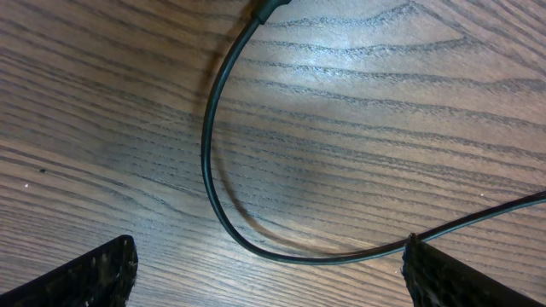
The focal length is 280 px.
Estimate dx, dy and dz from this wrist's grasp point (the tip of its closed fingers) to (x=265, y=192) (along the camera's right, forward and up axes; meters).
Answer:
(-0.003, 0.053, 0.013)

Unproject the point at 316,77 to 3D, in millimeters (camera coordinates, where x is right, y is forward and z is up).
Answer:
(19, 127, 35)

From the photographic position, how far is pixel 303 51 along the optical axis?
4.81 inches

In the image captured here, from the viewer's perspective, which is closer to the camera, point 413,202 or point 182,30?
point 182,30

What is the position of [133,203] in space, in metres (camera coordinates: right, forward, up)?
(-0.073, 0.144, -0.026)

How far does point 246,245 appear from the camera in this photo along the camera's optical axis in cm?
16.0

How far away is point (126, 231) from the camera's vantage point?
151 mm

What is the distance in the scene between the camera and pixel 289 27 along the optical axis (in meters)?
0.118

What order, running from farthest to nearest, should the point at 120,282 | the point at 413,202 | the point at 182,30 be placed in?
the point at 413,202
the point at 182,30
the point at 120,282

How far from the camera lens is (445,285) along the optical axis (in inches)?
2.89

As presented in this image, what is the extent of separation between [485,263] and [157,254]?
21.2 centimetres

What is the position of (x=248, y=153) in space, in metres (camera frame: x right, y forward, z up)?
(-0.013, 0.139, 0.001)

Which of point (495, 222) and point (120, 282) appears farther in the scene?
point (495, 222)

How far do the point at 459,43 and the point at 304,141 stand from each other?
0.084m

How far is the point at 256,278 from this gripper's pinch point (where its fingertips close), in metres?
0.089

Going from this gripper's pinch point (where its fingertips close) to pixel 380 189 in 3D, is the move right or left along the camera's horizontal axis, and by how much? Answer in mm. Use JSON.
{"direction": "right", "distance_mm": 60}

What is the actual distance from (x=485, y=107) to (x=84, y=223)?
0.218 m

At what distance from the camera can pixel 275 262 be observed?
0.169 m

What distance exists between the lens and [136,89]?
122mm

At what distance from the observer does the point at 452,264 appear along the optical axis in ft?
0.240

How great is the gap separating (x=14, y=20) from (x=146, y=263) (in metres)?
0.130

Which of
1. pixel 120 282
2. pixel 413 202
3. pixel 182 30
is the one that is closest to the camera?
pixel 120 282

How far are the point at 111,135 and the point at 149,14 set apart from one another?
0.057 metres

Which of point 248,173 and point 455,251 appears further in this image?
point 455,251

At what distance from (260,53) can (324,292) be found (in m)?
0.154

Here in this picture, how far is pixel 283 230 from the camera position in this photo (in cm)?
16.0

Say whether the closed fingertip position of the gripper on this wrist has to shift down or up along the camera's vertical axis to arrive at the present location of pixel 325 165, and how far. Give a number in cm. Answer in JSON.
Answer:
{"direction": "up", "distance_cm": 2.8}
